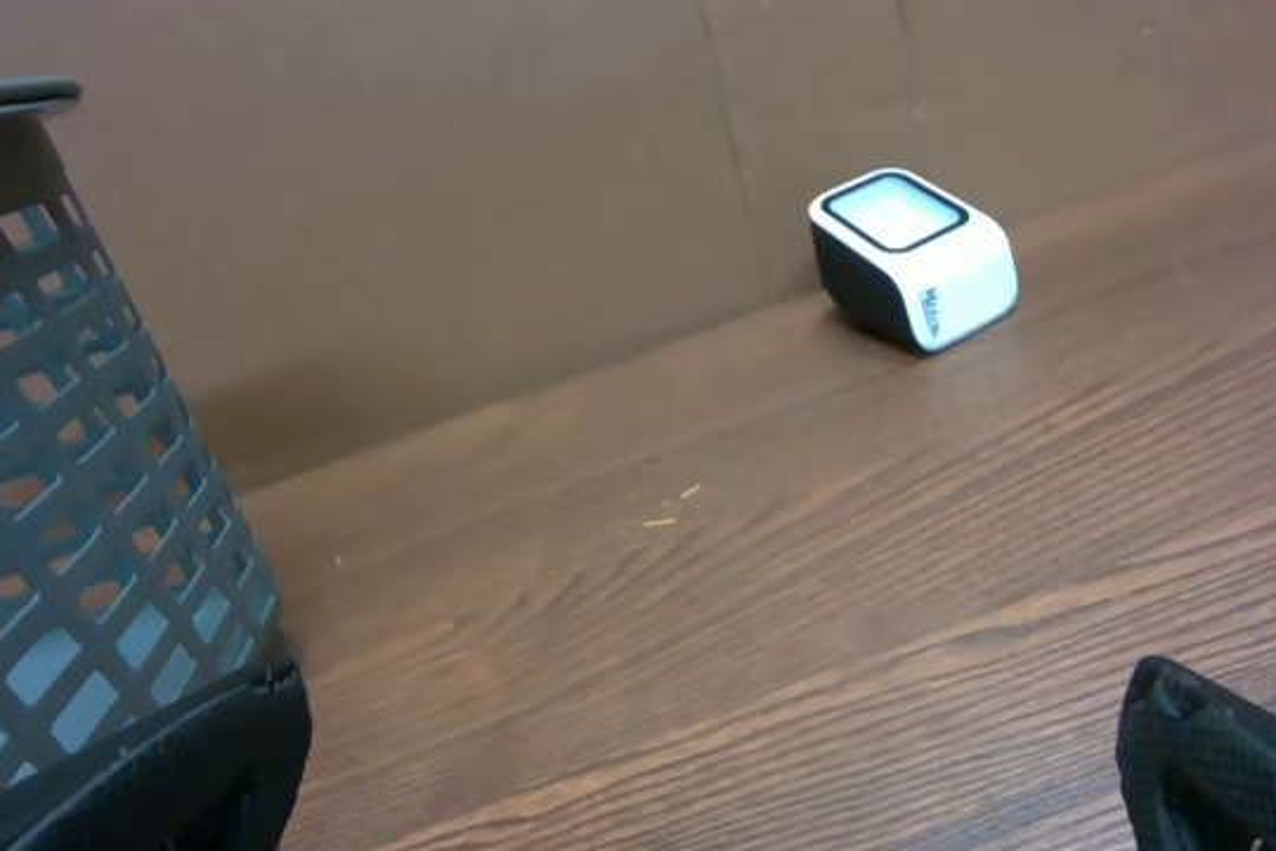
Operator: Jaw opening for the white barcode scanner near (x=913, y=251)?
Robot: The white barcode scanner near (x=913, y=251): about 10.0 centimeters.
